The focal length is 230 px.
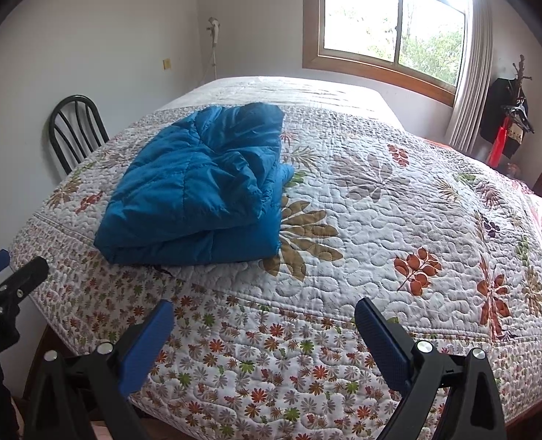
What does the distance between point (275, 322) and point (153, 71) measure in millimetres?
1835

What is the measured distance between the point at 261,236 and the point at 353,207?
16.6 cm

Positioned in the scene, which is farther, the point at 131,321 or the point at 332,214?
the point at 332,214

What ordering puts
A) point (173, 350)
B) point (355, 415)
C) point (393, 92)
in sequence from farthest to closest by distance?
point (393, 92) → point (173, 350) → point (355, 415)

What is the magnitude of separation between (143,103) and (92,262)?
151.5 cm

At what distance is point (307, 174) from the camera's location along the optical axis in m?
0.387

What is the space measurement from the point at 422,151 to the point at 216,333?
2.071ft

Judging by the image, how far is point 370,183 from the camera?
369 millimetres

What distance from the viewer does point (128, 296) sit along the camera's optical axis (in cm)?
21.8

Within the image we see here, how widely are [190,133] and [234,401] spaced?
1.076 ft

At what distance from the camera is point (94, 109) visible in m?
0.852

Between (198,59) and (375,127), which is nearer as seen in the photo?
(375,127)

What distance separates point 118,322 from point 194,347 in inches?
3.94

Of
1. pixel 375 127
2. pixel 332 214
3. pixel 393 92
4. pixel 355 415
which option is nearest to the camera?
pixel 355 415

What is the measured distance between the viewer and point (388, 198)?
0.342m

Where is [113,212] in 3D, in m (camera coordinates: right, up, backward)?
(-0.179, 0.012, -0.212)

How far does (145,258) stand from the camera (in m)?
0.235

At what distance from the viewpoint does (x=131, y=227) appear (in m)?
0.204

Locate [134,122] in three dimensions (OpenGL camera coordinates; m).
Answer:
(-0.533, 0.398, -0.714)

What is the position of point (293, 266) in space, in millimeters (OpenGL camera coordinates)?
(26, -54, -253)

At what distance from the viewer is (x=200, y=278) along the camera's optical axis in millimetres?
241

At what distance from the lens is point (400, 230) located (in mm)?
293

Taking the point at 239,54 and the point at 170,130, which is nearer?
the point at 170,130
